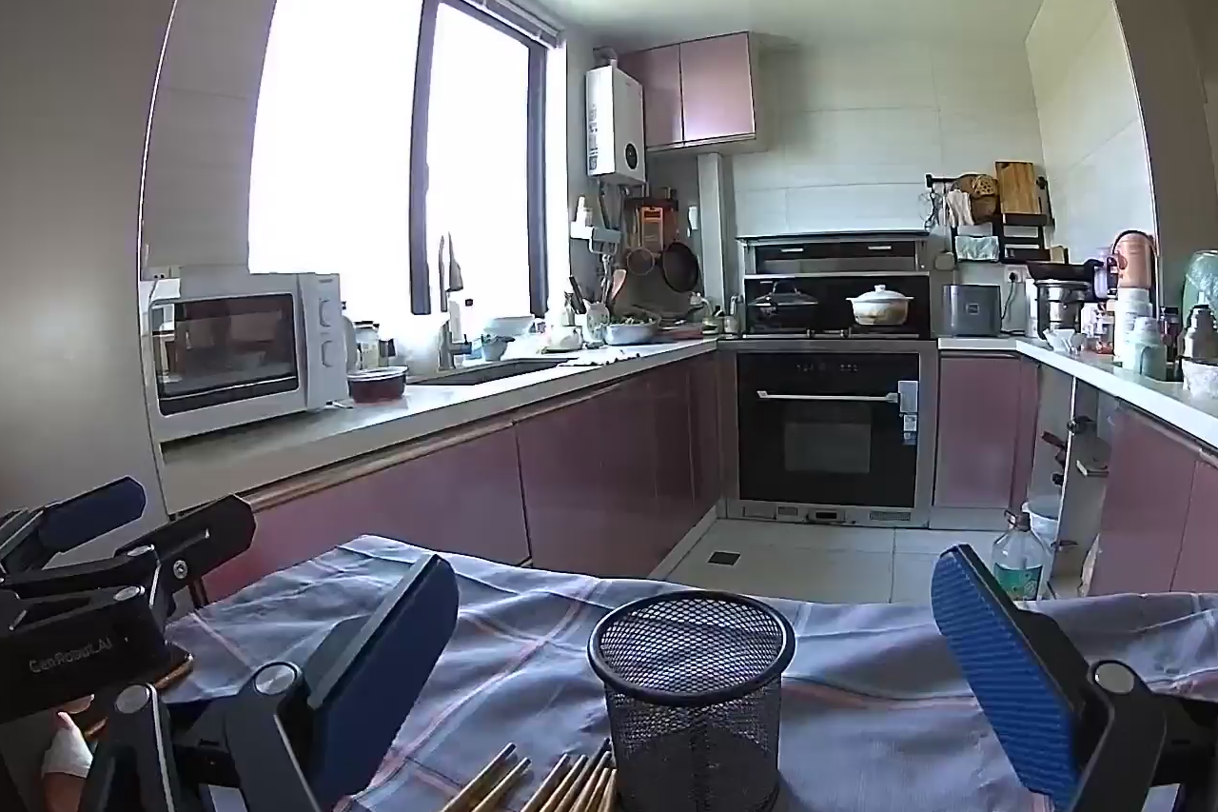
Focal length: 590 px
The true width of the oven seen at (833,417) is 0.83 m.
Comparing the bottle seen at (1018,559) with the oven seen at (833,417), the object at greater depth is the oven.
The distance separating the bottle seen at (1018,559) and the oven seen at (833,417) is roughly 1.02 m.
